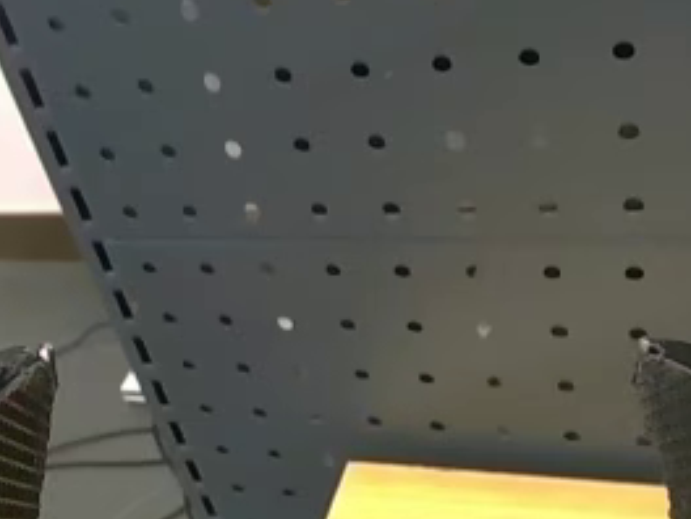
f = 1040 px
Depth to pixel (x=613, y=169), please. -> From the viewpoint of this photo, pixel (x=613, y=169) is 30.3 centimetres away.
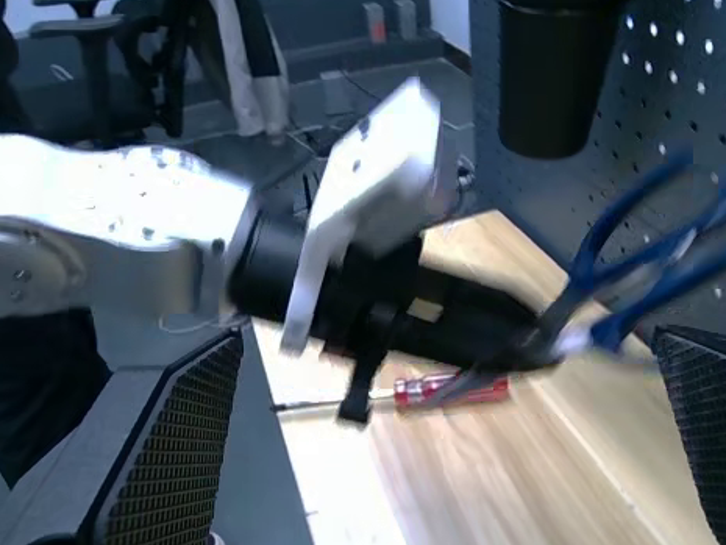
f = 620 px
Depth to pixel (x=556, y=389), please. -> From the viewpoint of this photo, pixel (x=556, y=389) is 45.0 centimetres away.
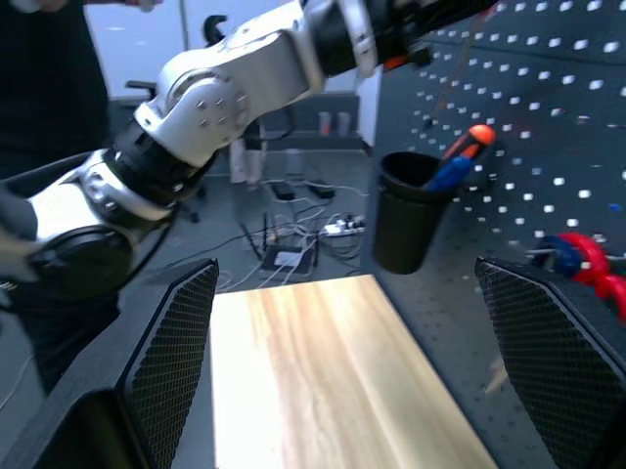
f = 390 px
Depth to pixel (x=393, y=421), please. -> From the viewpoint of this photo, pixel (x=393, y=421) is 44.0 centimetres away.
